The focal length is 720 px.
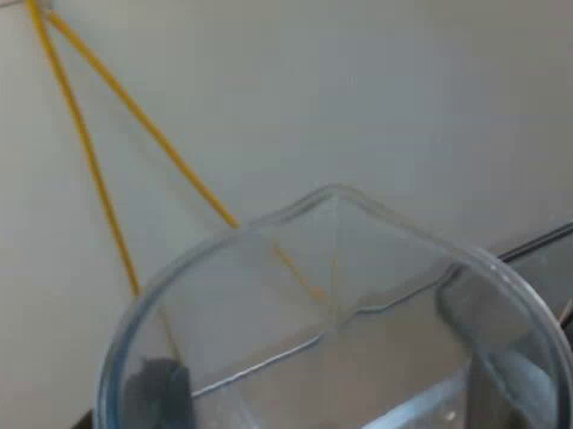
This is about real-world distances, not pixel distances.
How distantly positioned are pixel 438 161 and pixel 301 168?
0.726ft

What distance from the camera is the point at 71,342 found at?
1.072 meters

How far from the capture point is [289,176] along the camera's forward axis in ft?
3.498

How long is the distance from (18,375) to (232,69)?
1.768 feet

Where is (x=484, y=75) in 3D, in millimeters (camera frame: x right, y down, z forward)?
(294, -207, 1085)

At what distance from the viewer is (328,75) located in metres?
1.022

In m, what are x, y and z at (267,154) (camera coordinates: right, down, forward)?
(-0.026, -0.086, 1.041)

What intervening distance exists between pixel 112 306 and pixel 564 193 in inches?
30.03

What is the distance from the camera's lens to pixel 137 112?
37.09 inches

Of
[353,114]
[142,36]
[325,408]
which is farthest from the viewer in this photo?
[353,114]

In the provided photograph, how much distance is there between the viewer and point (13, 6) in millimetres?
844

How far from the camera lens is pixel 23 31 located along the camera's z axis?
33.73 inches

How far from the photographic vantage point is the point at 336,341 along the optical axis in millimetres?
164

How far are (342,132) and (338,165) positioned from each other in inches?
1.95

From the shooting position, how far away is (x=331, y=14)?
0.992m

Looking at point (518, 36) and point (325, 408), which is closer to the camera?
point (325, 408)

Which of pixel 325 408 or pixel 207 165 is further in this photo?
pixel 207 165

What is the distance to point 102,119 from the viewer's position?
0.943 m

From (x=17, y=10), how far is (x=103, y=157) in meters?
0.207

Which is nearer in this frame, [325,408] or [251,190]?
[325,408]

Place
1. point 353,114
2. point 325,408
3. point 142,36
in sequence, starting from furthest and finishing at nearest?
1. point 353,114
2. point 142,36
3. point 325,408

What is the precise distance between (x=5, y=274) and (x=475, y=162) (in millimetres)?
712

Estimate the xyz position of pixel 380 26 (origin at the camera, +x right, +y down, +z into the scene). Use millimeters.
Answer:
(130, -260, 1015)
